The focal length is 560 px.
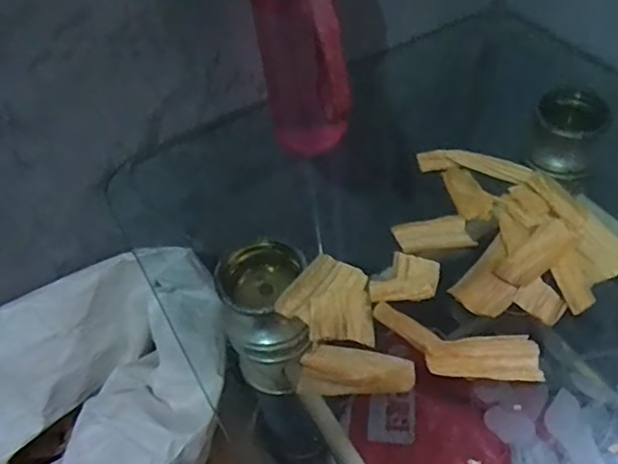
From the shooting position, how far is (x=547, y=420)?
13.19 inches

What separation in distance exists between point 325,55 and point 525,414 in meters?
0.259

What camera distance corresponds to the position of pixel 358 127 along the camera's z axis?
64.2 centimetres

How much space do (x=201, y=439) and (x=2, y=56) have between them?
0.332 meters

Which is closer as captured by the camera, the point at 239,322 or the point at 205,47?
the point at 239,322

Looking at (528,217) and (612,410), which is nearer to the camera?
(612,410)

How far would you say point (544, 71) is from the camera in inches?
28.10

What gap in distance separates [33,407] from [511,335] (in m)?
0.445

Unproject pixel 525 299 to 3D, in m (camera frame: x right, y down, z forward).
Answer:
(0.153, 0.048, 0.388)

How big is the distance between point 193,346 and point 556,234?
1.047 feet

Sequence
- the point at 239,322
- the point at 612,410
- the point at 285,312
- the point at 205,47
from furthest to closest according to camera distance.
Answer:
the point at 205,47
the point at 239,322
the point at 285,312
the point at 612,410

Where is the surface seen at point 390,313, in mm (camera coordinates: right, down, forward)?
(57, 56, 387)

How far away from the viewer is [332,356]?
0.379m

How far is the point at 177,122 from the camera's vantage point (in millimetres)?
533

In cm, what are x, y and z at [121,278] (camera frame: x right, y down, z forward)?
(-19.1, 4.7, 58.7)

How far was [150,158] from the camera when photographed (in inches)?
21.29

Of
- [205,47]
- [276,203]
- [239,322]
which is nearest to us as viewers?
[239,322]

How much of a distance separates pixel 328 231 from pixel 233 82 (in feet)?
0.746

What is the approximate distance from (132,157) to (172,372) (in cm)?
19.9

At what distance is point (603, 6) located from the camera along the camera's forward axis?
555 millimetres

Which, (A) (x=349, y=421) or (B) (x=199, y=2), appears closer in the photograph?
(B) (x=199, y=2)

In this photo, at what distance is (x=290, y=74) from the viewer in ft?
1.562

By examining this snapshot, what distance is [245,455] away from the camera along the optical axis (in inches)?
25.68
